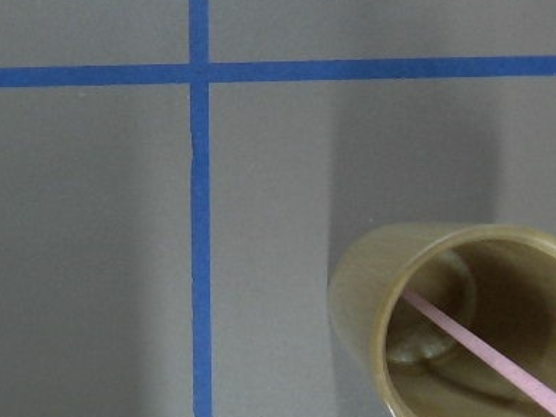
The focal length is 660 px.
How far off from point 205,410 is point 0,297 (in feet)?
0.412

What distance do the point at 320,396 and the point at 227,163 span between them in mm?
133

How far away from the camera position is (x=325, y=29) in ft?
1.146

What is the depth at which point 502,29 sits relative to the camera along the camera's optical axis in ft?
1.158

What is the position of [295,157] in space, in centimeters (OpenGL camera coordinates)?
(0.9, 2.6, -34.9)

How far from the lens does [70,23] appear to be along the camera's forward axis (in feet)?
1.128

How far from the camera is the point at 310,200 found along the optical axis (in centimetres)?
34.9

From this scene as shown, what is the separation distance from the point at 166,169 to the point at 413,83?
135 mm

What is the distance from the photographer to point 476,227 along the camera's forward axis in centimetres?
22.3

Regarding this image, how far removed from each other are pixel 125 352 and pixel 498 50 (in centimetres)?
24.9

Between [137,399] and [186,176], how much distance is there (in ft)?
0.402

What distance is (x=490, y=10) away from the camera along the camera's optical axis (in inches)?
13.89

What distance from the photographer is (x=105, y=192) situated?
1.131ft

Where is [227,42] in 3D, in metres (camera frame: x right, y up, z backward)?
(-0.026, 0.086, -0.347)

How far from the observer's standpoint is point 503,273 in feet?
1.004

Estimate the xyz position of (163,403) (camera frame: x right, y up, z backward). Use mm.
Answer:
(-61, -105, -346)

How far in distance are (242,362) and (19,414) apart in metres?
0.125

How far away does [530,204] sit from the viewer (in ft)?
1.161
